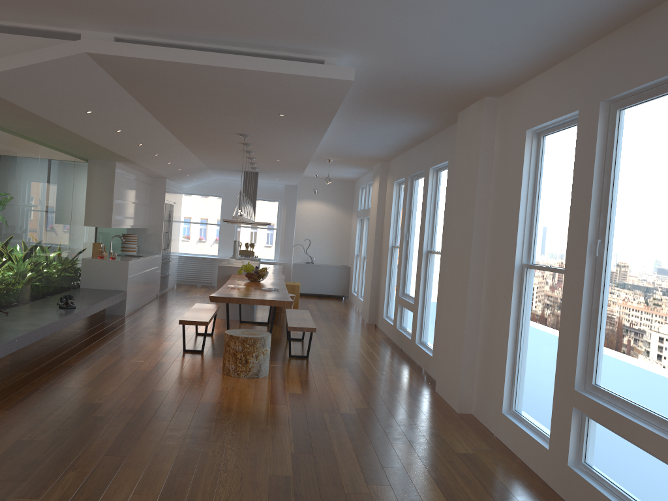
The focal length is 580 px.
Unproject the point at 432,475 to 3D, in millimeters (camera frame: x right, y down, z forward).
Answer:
(615, 1403, 3602)

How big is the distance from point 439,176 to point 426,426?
131 inches

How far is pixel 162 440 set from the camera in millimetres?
3849

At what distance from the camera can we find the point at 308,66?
3.98 meters

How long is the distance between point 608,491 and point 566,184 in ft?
6.25

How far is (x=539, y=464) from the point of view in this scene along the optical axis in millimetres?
3725

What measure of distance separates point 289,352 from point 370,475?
3.20m

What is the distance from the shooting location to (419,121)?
20.0 ft

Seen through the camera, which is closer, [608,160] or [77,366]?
[608,160]

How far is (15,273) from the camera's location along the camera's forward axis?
20.9 feet

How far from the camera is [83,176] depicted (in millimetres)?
8343

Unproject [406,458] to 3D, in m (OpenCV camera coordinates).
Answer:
(0.48, 1.39, 3.85)

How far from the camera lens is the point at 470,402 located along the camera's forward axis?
4.98 metres

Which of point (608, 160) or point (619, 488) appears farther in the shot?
point (608, 160)

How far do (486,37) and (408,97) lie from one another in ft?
5.40

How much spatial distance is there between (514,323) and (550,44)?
198 cm

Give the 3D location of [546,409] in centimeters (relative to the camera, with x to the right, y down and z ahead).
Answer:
(141, 106, 385)

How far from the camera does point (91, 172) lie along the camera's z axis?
8495 millimetres

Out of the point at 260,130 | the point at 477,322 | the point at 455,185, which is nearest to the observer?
the point at 477,322

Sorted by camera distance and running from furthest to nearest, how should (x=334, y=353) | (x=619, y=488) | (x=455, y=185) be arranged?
(x=334, y=353)
(x=455, y=185)
(x=619, y=488)

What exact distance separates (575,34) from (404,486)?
2.81m

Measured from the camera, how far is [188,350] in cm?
652

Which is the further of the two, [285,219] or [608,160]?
[285,219]
